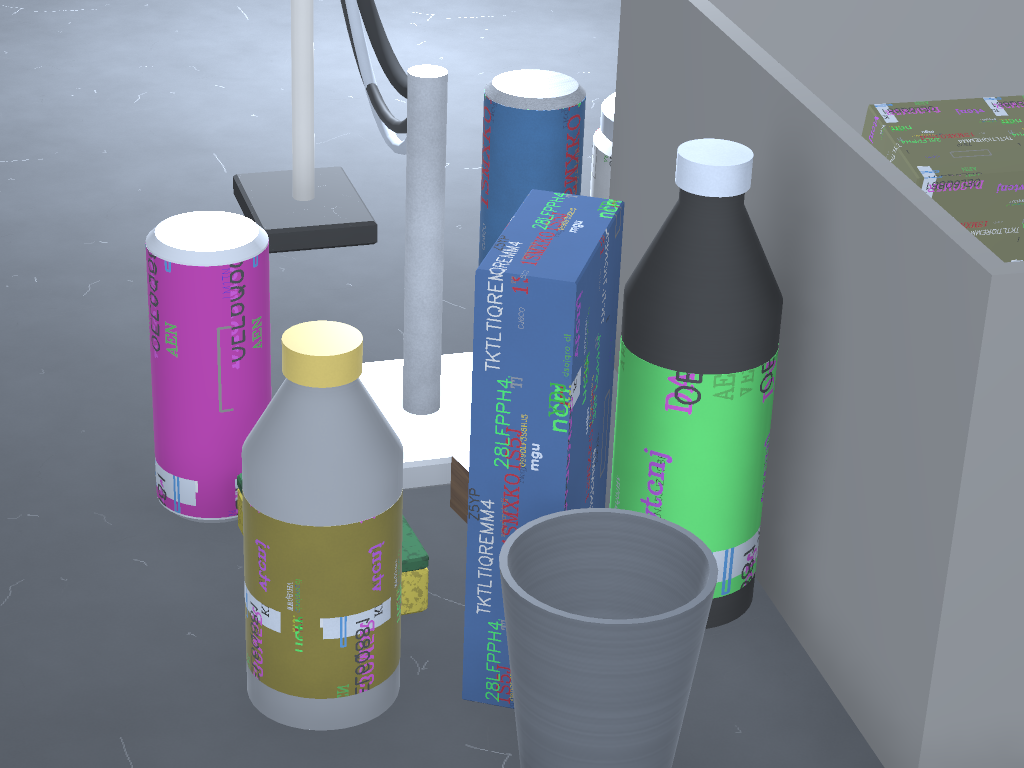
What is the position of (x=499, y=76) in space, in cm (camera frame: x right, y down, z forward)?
(-0.7, -16.1, 113.9)

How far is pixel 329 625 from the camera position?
827 millimetres

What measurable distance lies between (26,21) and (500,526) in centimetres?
92.2

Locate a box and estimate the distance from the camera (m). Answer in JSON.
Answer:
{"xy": [536, 398], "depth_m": 0.801}

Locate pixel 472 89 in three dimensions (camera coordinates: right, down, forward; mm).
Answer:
(-28, -205, 1518)

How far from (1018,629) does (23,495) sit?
1.512ft

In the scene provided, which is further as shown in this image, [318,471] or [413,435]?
[413,435]

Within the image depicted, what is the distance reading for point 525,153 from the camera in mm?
1121

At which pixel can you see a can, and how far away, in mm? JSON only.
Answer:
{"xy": [206, 356], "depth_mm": 943}

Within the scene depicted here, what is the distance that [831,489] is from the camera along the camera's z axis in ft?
2.849

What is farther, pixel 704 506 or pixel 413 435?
pixel 413 435

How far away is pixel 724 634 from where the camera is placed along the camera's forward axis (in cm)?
92.0

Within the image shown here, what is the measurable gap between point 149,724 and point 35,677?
0.190 feet

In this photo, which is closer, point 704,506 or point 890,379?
point 890,379

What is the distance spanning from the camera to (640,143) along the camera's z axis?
106.5 cm

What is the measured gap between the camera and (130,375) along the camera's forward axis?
1.112m

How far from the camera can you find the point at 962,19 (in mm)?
1119

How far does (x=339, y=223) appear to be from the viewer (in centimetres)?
126.0

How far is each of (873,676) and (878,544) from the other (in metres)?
0.055
